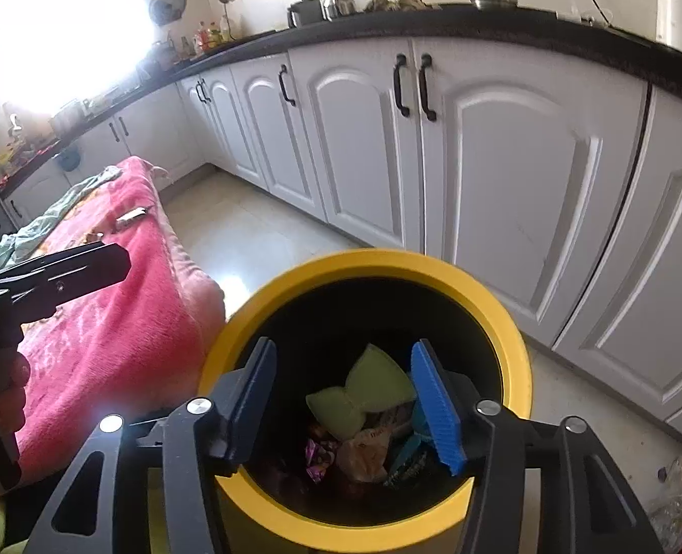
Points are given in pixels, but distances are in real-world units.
What's the as-the-crow-flies distance from the spot at (553,89) to the spot at (471,445)? -> A straight line from the spot at (553,89) to the spot at (471,445) would be 0.461 meters long.
Where in the image do you see the bin, and how far from the camera (in m)? -> (510,336), 0.221 meters
Would you say the spot at (140,134) is behind the spot at (376,263), depth-wise, from the camera's view? -> Yes
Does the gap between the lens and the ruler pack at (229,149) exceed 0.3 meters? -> I don't see a ruler pack.
